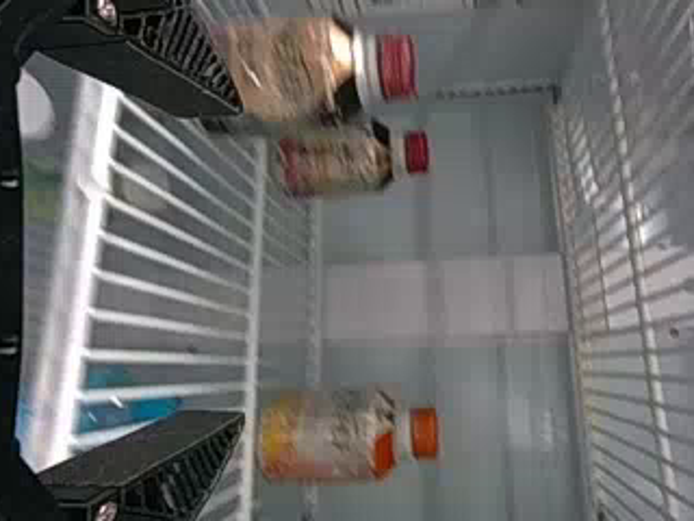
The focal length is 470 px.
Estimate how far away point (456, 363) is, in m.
0.51
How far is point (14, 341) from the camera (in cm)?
8.1
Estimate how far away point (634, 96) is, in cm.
32.7
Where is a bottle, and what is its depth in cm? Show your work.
Location: (341, 435)
Edge pixels: (259, 434), (439, 434)
Span in pixels = 439 - 259 = 180 px
True span ~ 12.7 cm
Depth = focal length * true span / span in pixels = 470 * 12.7 / 180 = 33.2 cm
